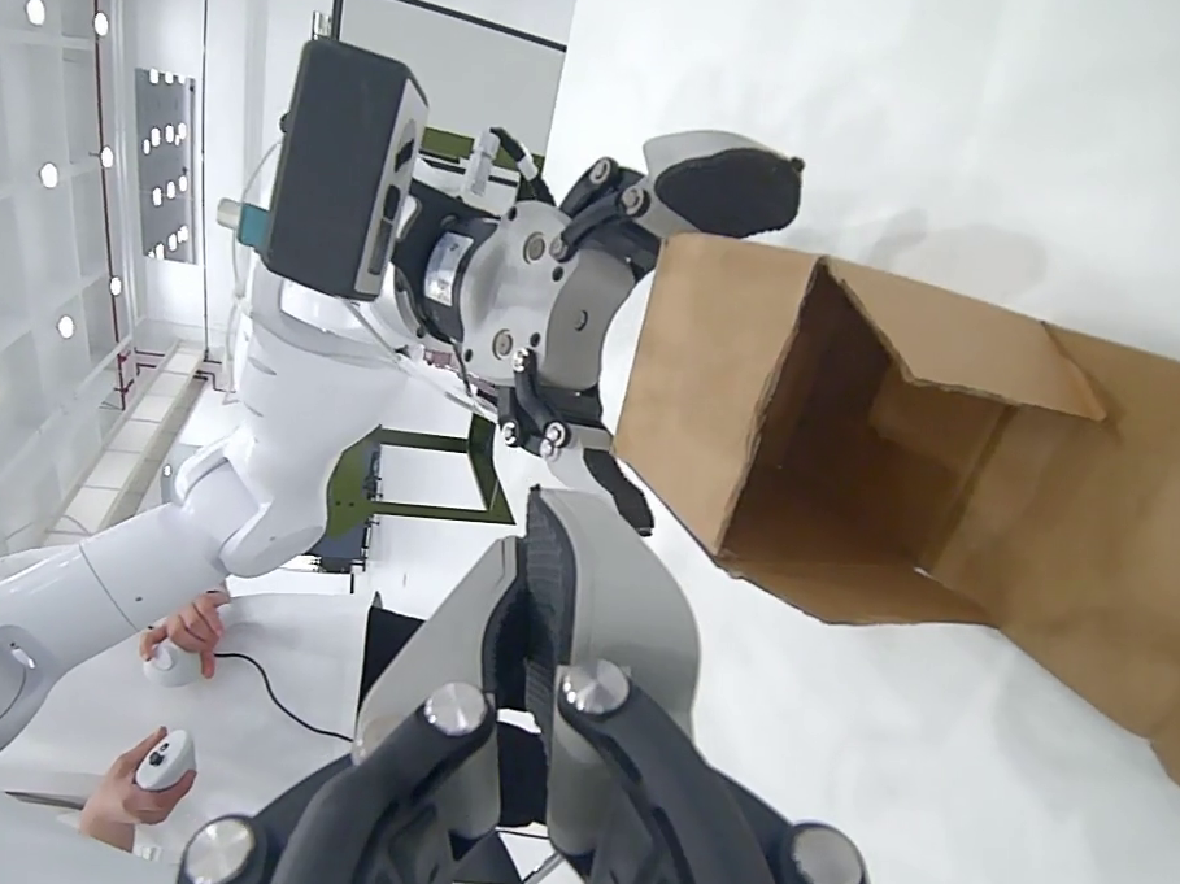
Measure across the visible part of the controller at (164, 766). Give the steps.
True span ≈ 7.2 cm
Opposite edges: (143, 788), (191, 740)
Apparent span = sqrt((191 - 143)^2 + (788 - 740)^2) = 68 px
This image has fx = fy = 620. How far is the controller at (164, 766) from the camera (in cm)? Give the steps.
Depth = focal length * true span / apparent span = 620 * 7.2 / 68 = 65.6 cm
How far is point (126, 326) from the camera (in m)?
5.984
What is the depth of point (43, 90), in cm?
471.5
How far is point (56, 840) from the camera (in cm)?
35.7
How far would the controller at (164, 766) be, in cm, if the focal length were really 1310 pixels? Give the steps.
Depth = focal length * true span / apparent span = 1310 * 7.2 / 68 = 138.7 cm
